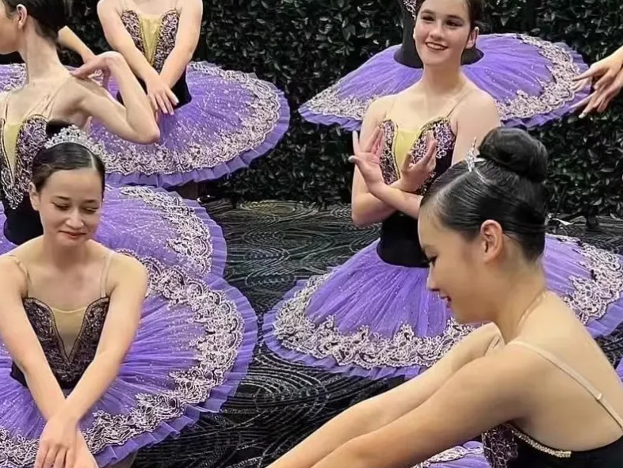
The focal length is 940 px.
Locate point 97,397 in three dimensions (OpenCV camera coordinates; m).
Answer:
(-0.47, 0.36, 2.10)

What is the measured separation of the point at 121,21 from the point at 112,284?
155 centimetres

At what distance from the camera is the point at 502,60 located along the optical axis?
3229 mm

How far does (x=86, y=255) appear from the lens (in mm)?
2287

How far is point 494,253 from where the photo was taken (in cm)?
132

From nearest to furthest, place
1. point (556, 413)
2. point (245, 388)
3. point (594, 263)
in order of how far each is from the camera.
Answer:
1. point (556, 413)
2. point (594, 263)
3. point (245, 388)

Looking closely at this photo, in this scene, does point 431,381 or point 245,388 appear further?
point 245,388

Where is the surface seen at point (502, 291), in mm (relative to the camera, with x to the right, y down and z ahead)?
(274, 83, 1347)

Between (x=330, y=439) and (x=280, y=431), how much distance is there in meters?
1.28

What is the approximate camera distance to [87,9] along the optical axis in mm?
5525

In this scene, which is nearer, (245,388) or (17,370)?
(17,370)

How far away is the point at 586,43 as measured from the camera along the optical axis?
14.7ft

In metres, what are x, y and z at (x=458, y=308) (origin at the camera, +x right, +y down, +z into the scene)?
(0.22, 0.11, 1.39)

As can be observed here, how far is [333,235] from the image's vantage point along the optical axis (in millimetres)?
4875

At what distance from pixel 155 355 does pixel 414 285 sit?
2.21ft

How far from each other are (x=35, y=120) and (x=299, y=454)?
4.86 feet

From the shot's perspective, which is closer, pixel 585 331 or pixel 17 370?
pixel 585 331

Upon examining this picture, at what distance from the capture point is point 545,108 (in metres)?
2.99

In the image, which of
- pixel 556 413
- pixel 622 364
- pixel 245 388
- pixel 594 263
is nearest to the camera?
pixel 556 413

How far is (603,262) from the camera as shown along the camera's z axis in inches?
98.1

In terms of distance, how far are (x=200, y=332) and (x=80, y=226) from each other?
1.50 ft

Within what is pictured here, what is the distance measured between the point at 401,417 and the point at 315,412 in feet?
5.02

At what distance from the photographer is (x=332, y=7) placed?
4969 mm
